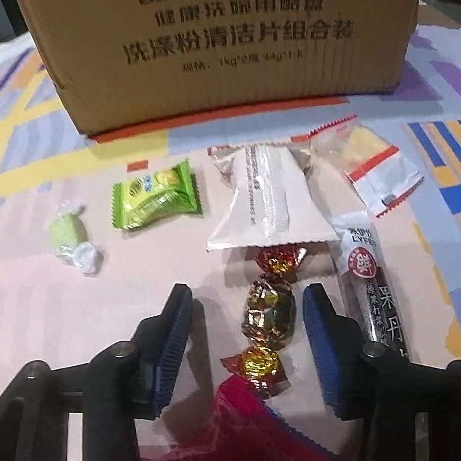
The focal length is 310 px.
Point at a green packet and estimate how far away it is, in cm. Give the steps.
Location: (155, 198)
Opposite edges: (147, 174), (159, 221)
Apparent size = sqrt((159 - 147)**2 + (221 - 174)**2) = 49 px
Real size ~ 2.5 cm
Distance = focal length * real size / apparent size = 310 * 2.5 / 49 = 15.8 cm
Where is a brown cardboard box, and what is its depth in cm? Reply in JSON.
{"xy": [220, 1], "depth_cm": 13.3}
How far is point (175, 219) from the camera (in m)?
0.15
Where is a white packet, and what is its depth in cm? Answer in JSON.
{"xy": [271, 198], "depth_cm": 12.2}
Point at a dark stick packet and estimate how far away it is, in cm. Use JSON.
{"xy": [377, 303], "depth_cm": 10.6}
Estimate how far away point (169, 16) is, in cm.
13.5
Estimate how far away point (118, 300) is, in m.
0.13
